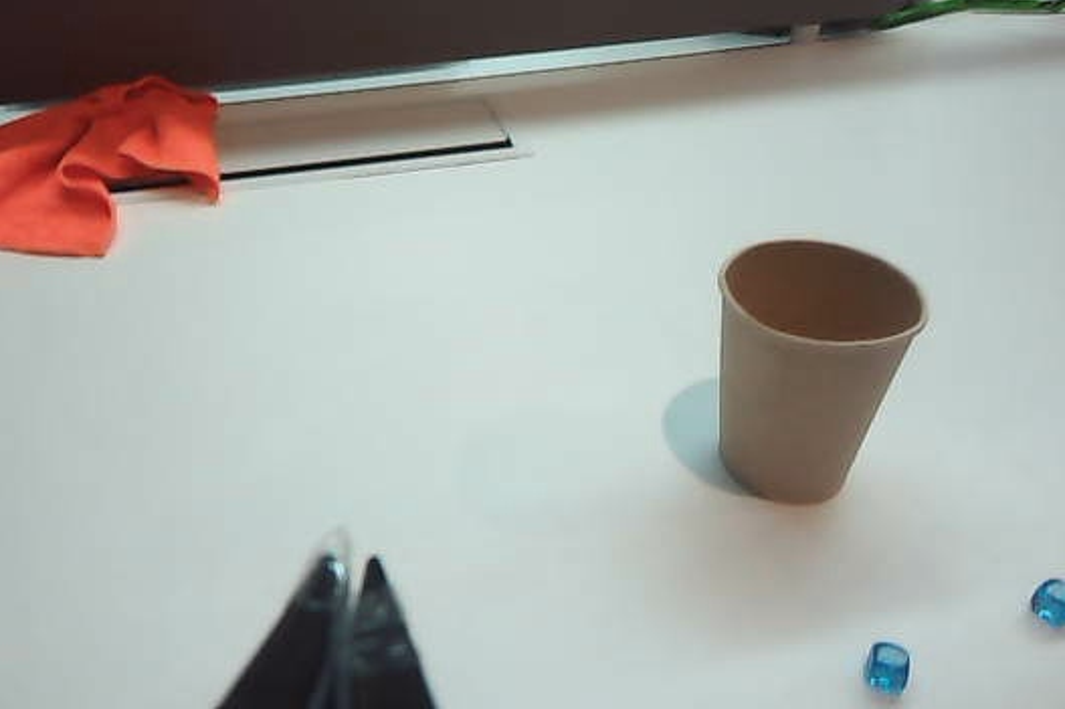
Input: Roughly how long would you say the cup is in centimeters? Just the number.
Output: 11
